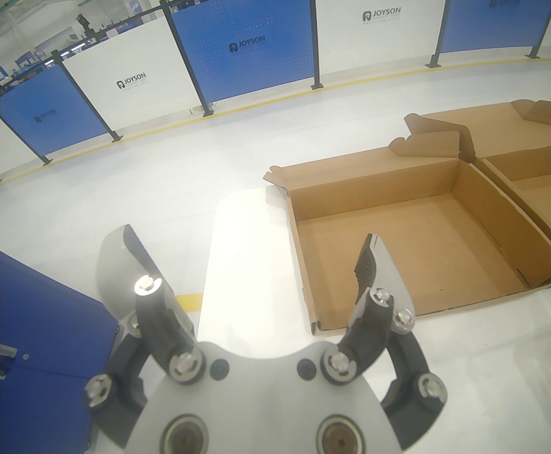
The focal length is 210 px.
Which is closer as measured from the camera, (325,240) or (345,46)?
(325,240)

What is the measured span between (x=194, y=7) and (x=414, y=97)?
2434 millimetres

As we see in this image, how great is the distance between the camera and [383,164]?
38.9cm

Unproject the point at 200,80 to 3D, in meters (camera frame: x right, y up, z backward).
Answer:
(-0.837, 1.856, -2.536)

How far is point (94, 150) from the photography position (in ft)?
9.828

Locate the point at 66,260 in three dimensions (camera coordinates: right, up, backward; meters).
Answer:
(-1.612, -0.270, -1.564)

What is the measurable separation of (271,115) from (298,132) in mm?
609

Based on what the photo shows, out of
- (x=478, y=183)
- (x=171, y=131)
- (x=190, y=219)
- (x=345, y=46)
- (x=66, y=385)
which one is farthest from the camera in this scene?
(x=171, y=131)

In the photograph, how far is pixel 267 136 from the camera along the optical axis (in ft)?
6.914

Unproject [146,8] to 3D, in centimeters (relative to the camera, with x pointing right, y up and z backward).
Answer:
(-131.5, 238.5, -201.6)

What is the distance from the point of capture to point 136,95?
2.649 meters

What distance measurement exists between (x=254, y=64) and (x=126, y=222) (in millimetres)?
2285

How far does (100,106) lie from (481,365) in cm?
405.1

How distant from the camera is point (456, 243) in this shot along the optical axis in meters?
0.312

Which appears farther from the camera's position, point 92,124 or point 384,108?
point 92,124

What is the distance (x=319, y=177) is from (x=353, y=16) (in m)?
2.791

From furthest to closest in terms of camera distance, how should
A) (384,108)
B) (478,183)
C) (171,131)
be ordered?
1. (171,131)
2. (384,108)
3. (478,183)

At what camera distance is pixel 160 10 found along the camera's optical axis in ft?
6.574

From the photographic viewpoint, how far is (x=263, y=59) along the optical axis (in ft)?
7.725

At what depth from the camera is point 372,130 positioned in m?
1.792

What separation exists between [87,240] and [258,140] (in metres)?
1.792

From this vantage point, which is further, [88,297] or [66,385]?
[88,297]

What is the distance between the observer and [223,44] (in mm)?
2219
